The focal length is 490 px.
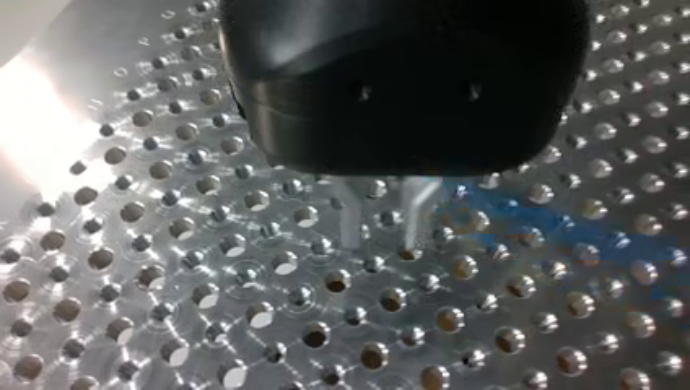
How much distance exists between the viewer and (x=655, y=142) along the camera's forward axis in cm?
20.4

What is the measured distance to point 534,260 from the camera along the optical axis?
177 mm

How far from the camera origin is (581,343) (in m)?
0.163

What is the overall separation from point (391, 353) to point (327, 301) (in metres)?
0.027

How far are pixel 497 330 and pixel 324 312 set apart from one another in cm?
5.8

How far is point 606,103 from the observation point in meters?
0.214

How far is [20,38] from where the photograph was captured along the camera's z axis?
228mm

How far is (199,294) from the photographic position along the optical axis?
0.169 m

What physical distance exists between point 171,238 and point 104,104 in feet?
0.238

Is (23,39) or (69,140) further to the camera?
(23,39)

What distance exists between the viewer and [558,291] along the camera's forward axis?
172 millimetres

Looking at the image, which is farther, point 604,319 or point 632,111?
point 632,111

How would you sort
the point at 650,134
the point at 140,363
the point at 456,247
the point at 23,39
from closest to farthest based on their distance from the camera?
the point at 140,363
the point at 456,247
the point at 650,134
the point at 23,39

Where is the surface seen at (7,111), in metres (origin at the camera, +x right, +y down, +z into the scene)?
(-0.142, -0.041, 0.205)

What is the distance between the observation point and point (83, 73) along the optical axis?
216mm

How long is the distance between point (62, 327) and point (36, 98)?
10.5 centimetres

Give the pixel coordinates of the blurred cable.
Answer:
(554, 223)

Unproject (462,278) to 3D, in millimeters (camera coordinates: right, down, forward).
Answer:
(39, 24, 174)
